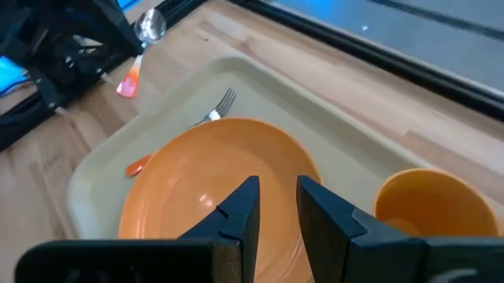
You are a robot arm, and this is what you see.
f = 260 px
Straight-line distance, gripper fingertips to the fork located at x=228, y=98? 331 mm
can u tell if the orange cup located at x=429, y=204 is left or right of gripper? right
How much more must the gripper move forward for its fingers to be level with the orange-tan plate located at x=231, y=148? 237 mm
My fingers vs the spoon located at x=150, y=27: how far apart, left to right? left by 135 mm
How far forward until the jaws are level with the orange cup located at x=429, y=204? 97 mm
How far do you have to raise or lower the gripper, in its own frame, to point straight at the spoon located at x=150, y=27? up by 77 mm
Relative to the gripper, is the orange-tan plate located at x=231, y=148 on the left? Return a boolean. true
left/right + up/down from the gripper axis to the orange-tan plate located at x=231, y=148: left by 46 mm / down by 79 mm
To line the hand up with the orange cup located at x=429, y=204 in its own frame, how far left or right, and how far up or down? right by 143 mm / down by 76 mm
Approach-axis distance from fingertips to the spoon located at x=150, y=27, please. 226 mm
